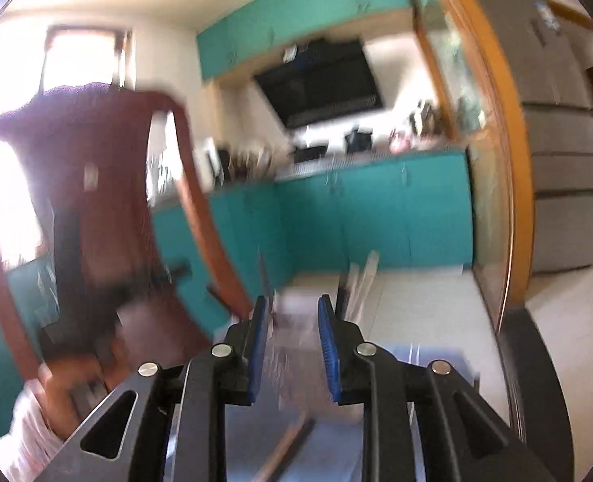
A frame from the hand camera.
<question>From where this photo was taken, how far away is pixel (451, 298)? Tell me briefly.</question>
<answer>Pixel (451, 298) lies at roughly 43.2 inches from the camera.</answer>
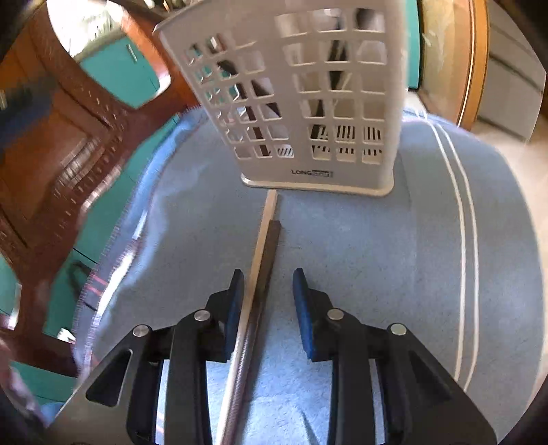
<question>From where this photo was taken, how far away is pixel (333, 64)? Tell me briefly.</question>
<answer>Pixel (333, 64) lies at roughly 3.3 inches from the camera.</answer>
